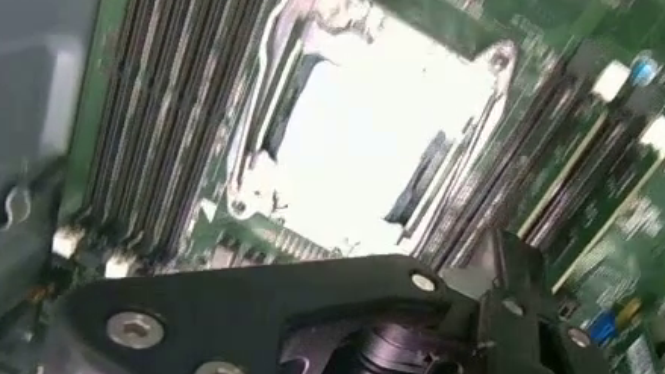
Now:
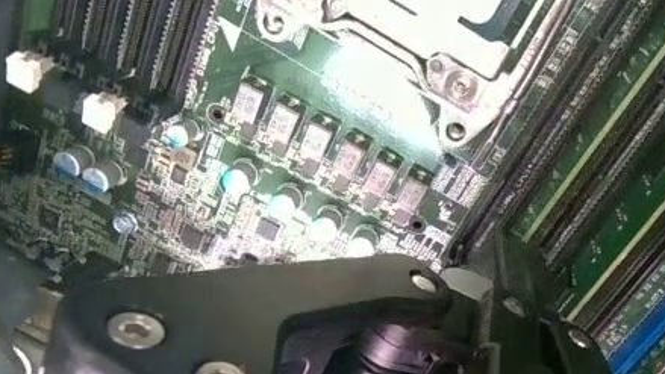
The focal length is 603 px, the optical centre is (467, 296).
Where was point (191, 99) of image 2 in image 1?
[182, 251]
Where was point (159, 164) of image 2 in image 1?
hidden
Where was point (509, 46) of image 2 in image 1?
[405, 226]
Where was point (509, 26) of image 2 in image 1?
[404, 213]
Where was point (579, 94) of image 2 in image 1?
[458, 255]
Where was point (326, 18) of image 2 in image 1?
[275, 206]
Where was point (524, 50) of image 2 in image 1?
[416, 228]
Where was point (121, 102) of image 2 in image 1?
[133, 259]
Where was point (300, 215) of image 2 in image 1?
hidden
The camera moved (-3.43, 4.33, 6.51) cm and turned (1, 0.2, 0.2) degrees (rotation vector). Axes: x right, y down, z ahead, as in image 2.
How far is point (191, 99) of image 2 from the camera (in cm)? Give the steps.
In image 1: (182, 251)
Lens distortion: small
Corrected for the turn = (182, 251) rotated by (-1, -0.2, -0.2) degrees = (180, 263)
Shift in y = 263 - 99 = 164 px
Pixels from centre = 263 - 296 = -33 px
Depth = (focal length · move down - pixels from centre · move ahead) / shift = (603 · 4.33 - (-33) · 6.51) / 164 = (2610.99 - (-214.83)) / 164 = 2825.82 / 164 = 17.2 cm
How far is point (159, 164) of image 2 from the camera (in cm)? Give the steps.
In image 1: hidden, so can't triangulate
Estimated depth ≈ 18.3 cm
